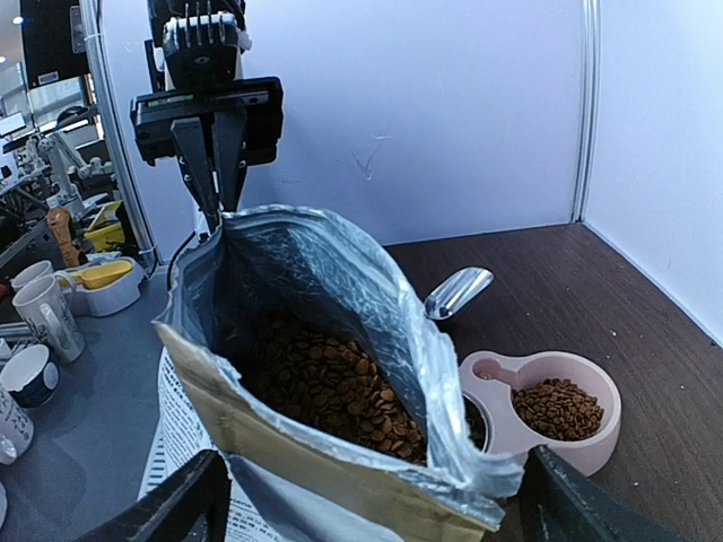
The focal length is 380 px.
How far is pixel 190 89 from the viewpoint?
200mm

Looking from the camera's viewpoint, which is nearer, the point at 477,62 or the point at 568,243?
the point at 477,62

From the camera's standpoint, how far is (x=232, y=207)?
20.8cm

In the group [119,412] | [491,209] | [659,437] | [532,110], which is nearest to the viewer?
[659,437]

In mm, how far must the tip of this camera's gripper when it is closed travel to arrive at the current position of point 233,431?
39

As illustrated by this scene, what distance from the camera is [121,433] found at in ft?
1.33

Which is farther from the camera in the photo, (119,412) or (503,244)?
(503,244)

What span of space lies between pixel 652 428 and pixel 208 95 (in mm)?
549

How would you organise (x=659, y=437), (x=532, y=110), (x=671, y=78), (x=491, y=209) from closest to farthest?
1. (x=659, y=437)
2. (x=671, y=78)
3. (x=532, y=110)
4. (x=491, y=209)

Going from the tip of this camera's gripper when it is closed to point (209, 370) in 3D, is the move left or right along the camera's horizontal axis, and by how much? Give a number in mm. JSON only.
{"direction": "left", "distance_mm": 41}

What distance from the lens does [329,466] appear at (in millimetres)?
75

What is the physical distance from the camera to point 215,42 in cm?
14.3

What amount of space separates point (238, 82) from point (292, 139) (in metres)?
0.52

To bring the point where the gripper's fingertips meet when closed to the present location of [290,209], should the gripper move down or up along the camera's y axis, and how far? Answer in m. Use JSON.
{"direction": "up", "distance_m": 0.083}

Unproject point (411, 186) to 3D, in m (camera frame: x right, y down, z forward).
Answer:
(0.092, -0.170, 0.780)

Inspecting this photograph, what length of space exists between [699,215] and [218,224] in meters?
0.70

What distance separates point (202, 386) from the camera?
9.3cm

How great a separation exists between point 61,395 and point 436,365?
652 mm

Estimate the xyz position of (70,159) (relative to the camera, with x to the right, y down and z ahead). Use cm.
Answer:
(-101.6, -37.4, 100.3)

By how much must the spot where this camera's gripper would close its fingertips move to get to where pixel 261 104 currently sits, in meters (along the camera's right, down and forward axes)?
(-0.071, -0.162, 0.136)

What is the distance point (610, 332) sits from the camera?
49.6 cm

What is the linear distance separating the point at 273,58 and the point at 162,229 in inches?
16.91

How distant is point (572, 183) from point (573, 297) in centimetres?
37.8

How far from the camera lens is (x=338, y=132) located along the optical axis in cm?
71.2

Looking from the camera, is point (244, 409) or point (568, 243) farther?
point (568, 243)

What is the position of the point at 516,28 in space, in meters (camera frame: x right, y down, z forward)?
(0.303, -0.486, 0.631)

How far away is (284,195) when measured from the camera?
762 mm
